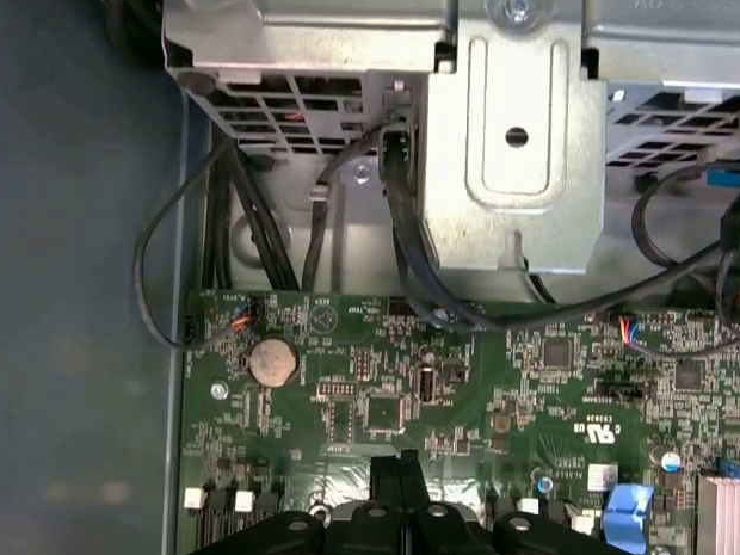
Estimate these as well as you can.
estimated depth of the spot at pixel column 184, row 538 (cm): 20
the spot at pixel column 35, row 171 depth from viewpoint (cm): 12
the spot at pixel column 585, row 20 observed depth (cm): 13
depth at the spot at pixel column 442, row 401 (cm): 21
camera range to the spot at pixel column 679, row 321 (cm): 21
